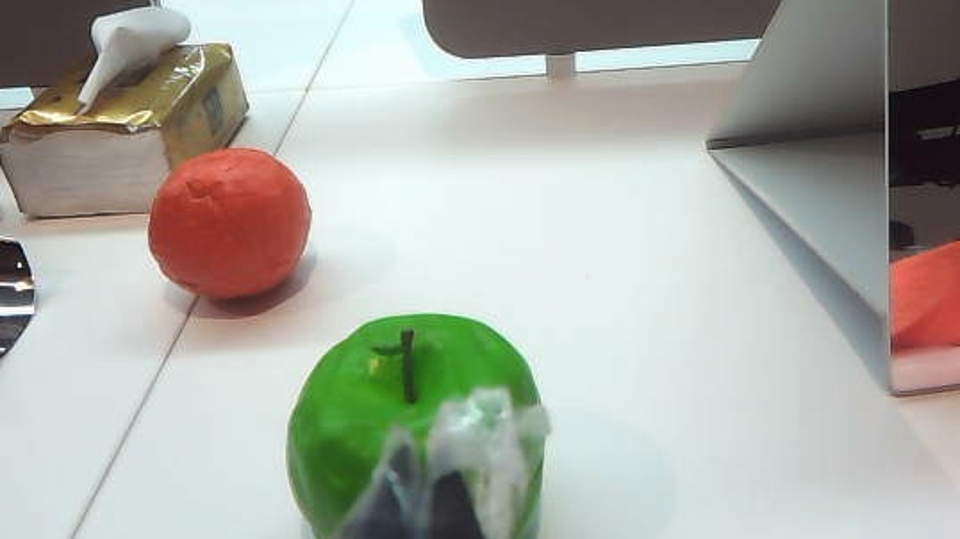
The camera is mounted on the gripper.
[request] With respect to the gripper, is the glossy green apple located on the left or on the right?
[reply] Left.
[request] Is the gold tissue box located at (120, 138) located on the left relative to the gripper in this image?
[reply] Yes.
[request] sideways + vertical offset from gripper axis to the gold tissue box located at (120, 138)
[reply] 211 mm left, 136 mm down.
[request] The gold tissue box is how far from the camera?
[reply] ~463 mm.
